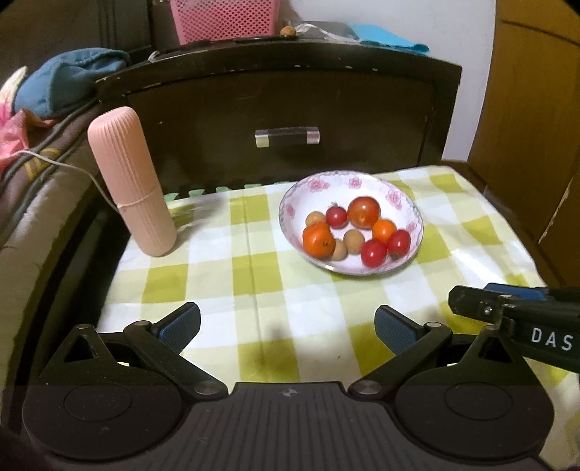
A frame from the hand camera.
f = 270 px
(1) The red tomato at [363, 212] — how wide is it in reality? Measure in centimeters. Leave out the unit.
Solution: 4.1
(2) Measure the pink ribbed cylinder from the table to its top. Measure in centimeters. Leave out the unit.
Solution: 18.9
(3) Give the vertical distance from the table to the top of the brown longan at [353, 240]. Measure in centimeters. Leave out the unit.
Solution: 3.0
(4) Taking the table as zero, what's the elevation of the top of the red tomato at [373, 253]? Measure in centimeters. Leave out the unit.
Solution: 3.7
